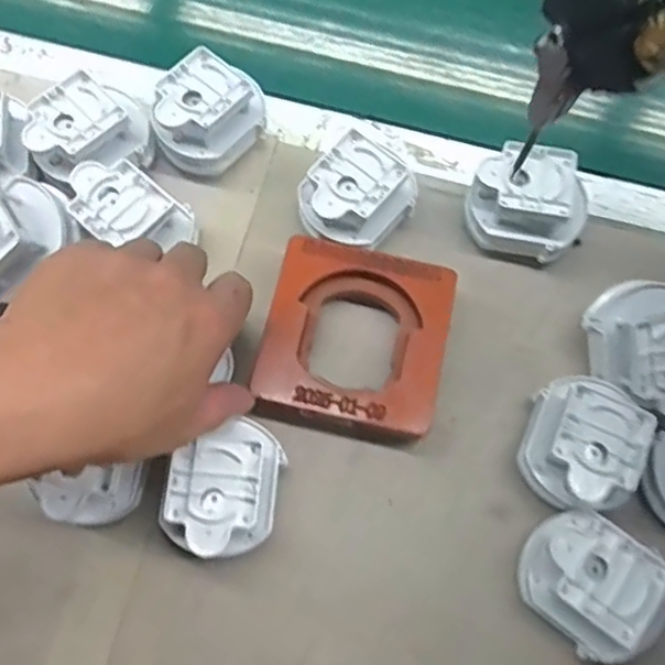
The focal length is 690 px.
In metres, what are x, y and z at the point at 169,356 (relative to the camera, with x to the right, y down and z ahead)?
(-0.067, 0.010, 0.282)

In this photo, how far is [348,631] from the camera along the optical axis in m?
0.363

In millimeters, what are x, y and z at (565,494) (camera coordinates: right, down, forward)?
(121, 84, 359)

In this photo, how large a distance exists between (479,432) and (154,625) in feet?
0.668

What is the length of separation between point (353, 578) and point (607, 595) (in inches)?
5.00

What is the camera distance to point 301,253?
398 mm

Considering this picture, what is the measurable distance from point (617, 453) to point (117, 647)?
0.273 m

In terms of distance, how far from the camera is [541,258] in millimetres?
418

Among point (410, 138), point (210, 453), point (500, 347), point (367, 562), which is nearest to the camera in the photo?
point (210, 453)

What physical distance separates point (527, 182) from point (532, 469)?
162mm

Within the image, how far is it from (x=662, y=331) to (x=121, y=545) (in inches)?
12.08

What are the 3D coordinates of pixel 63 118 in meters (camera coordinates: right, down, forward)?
(-0.155, -0.123, 0.398)

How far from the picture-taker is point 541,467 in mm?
369

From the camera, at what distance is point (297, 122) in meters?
0.458

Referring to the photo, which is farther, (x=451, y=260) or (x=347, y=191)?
(x=451, y=260)

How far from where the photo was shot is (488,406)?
40.0 cm

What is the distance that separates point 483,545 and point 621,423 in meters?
0.098

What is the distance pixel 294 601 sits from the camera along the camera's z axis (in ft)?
1.205

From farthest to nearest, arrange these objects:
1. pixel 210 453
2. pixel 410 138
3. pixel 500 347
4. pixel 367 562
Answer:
1. pixel 410 138
2. pixel 500 347
3. pixel 367 562
4. pixel 210 453

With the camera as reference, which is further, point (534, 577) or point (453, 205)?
point (453, 205)

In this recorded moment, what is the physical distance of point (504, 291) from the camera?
430 millimetres

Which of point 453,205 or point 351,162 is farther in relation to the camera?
point 453,205

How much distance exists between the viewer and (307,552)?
0.376 m
